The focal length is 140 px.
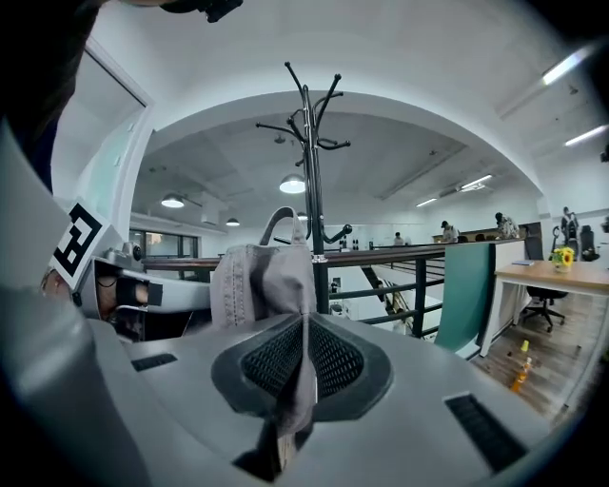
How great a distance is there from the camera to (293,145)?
2.56 m

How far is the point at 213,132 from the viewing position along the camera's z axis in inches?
77.97

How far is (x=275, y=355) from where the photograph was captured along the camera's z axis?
0.07m

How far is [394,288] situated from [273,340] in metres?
0.87

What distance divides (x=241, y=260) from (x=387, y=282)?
5.59 metres

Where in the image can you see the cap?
[262, 281]

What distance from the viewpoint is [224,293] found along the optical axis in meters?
0.10

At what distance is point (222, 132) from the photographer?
2032mm

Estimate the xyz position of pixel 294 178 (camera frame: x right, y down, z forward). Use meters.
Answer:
(-0.192, -1.083, 2.288)

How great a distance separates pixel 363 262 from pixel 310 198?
483 mm

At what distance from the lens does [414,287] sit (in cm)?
73.7

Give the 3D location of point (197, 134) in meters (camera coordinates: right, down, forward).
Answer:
(-2.009, -2.008, 1.905)

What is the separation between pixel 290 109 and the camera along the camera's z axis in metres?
0.91

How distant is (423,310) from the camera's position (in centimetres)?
69.8
